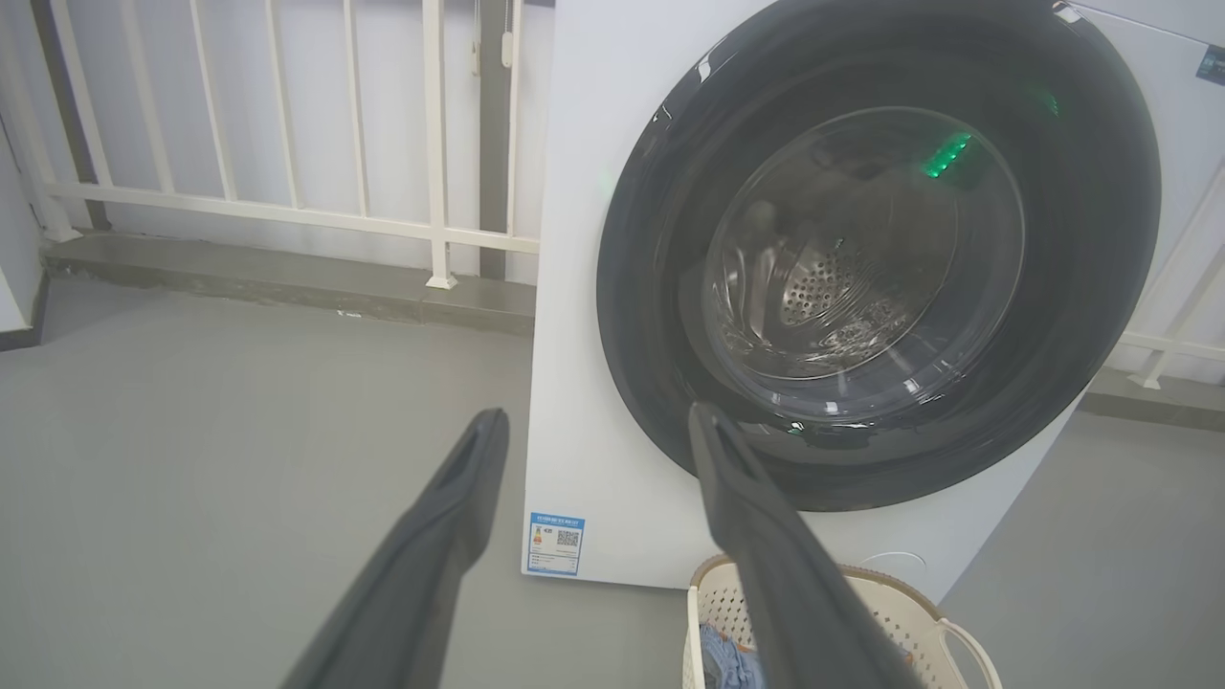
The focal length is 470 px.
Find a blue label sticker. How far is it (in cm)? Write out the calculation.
Location: (555, 532)
Edges: (528, 541), (580, 548)
Span in pixels = √((580 − 528)² + (548 − 541)²) = 52 px
Actual span ≈ 6.5 cm
Depth = focal length × actual span / span in pixels = 470 × 6.5 / 52 = 58.8 cm
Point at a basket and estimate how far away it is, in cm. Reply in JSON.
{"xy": [916, 628], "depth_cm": 52.8}
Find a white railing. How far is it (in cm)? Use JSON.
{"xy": [96, 192], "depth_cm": 128.7}
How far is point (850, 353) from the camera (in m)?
0.519
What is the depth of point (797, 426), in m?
0.498
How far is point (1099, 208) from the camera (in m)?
0.370
